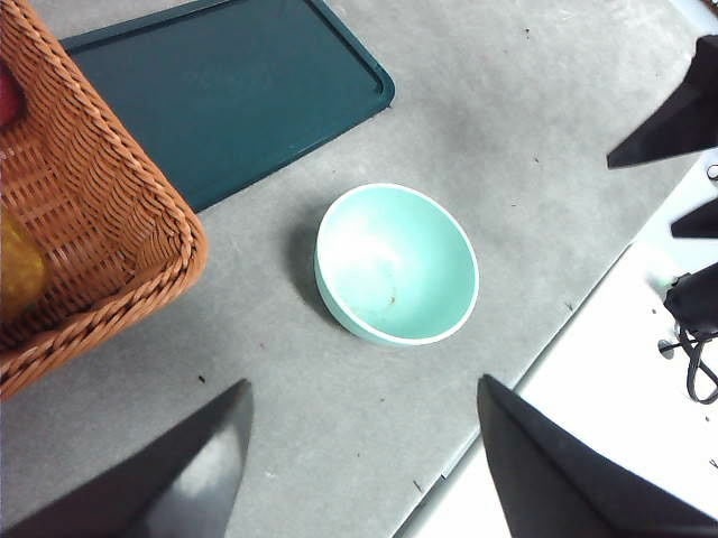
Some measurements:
The spot at <276, 508> lies at roughly 12.0 inches from the camera.
The distance between the lens and the spot at <70, 349> is 9.5 inches.
In this image, the depth of the spot at <673, 410> is roughly 17.7 inches.
The spot at <337, 499> sits 12.6 inches from the camera.
distance from the spot at <235, 179> to the spot at <673, 410> is roughly 16.6 inches
From where the picture was taken, the spot at <38, 166> is about 12.8 inches away.
The camera sees the spot at <252, 86> at a depth of 16.7 inches.
